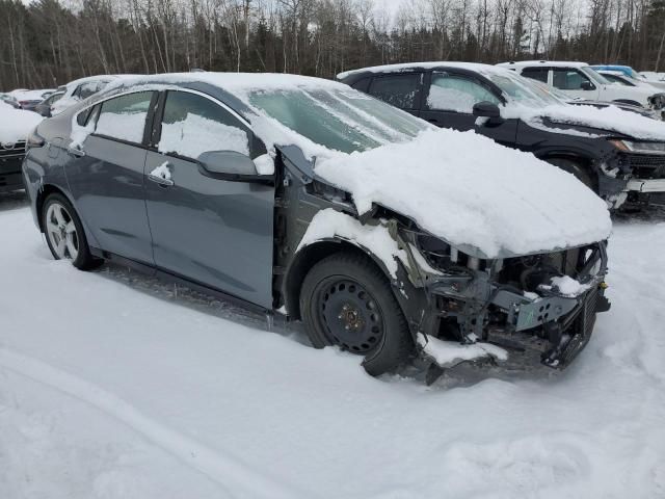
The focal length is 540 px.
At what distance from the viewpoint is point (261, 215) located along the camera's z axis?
122 inches

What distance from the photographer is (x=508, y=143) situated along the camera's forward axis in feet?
20.9

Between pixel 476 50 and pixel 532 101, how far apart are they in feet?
139

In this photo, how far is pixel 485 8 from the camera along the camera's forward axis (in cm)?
5106

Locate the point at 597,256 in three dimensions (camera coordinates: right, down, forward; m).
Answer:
(1.56, 0.04, 3.13)

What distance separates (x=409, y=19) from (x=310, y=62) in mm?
17016

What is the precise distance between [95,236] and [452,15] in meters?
53.5

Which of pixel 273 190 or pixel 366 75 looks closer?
pixel 273 190

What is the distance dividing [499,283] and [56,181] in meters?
3.64

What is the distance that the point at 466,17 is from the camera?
2025 inches

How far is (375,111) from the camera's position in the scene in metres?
3.98

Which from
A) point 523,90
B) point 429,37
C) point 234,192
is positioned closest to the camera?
point 234,192

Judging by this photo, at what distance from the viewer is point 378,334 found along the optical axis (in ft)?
9.55

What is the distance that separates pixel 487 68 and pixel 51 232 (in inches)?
214

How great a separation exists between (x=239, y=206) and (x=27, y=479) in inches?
67.3

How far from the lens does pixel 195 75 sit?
376 centimetres

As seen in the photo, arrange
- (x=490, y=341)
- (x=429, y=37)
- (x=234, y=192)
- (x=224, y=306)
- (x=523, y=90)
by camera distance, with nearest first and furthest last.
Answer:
(x=490, y=341) < (x=234, y=192) < (x=224, y=306) < (x=523, y=90) < (x=429, y=37)

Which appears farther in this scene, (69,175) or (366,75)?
(366,75)

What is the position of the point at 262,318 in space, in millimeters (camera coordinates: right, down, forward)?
(-490, 483, 3738)

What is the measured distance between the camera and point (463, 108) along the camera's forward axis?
6.71 m

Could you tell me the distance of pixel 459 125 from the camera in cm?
670

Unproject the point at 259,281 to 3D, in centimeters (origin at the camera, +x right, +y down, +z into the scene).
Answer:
(-44, 19, 324)

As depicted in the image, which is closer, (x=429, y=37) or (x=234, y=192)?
(x=234, y=192)
